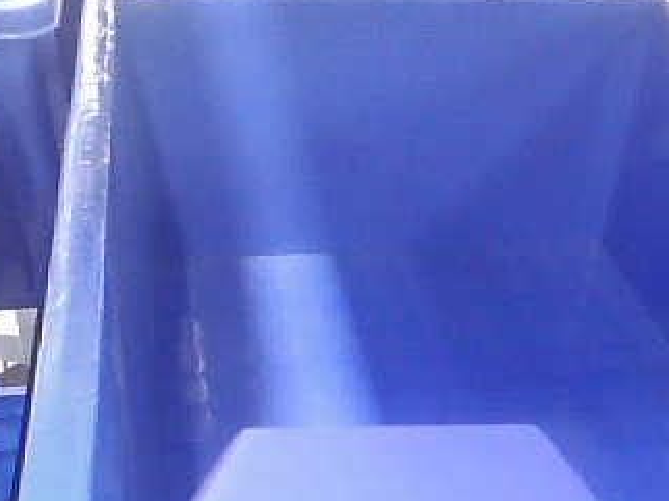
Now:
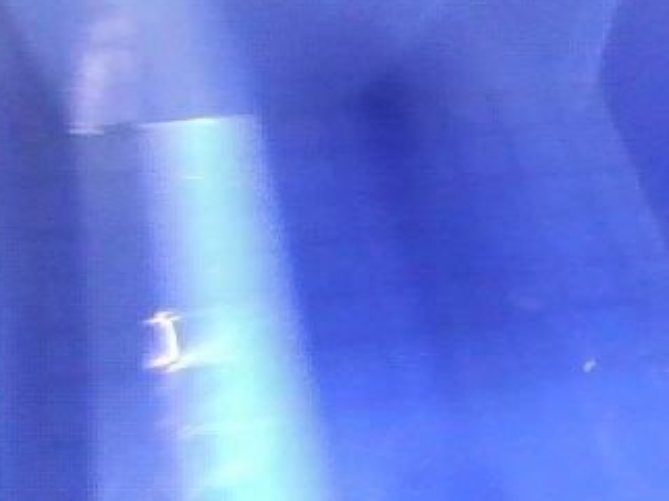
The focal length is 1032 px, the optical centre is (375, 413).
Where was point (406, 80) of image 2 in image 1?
[452, 228]
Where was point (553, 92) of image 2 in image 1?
[568, 246]
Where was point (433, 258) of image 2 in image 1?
[476, 344]
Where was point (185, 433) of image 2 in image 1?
hidden
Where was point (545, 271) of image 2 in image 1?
[568, 354]
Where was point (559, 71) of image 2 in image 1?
[573, 229]
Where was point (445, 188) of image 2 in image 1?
[484, 302]
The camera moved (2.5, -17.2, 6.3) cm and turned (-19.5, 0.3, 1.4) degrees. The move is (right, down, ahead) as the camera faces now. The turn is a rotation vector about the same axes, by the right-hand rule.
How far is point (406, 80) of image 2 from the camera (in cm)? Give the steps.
Same point in image 1: (452, 228)
Lens distortion: small
With the camera's turn undone = (452, 228) rotated by (19.5, -0.3, -1.4) degrees = (447, -177)
Shift in y = -177 - 80 = -257 px
Pixels from centre = -177 - 413 = -590 px
Depth = (focal length · move down - pixels from centre · move ahead) / shift = (1032 · (-17.2) - (-590) · 6.3) / (-257) = (-17750.4 - (-3717)) / (-257) = -14033.4 / (-257) = 54.6 cm
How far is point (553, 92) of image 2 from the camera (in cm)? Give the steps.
Same point in image 1: (568, 246)
Lens distortion: small
With the camera's turn undone = (568, 246) rotated by (19.5, -0.3, -1.4) degrees = (577, -157)
Shift in y = -157 - 92 = -249 px
Pixels from centre = -157 - 413 = -570 px
Depth = (focal length · move down - pixels from centre · move ahead) / shift = (1032 · (-17.2) - (-570) · 6.3) / (-249) = (-17750.4 - (-3591)) / (-249) = -14159.4 / (-249) = 56.9 cm
